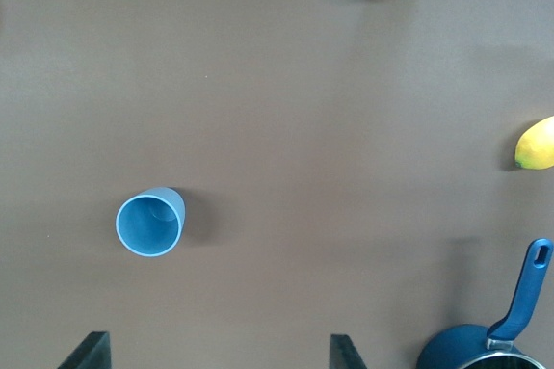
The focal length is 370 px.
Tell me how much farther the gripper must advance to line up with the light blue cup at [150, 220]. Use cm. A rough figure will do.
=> In the pointing direction, the distance still to close between the jaws and the light blue cup at [150, 220] is 38 cm.
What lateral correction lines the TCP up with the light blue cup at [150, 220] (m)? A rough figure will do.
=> Taken left-right from the claw, the light blue cup at [150, 220] is located 0.13 m left.
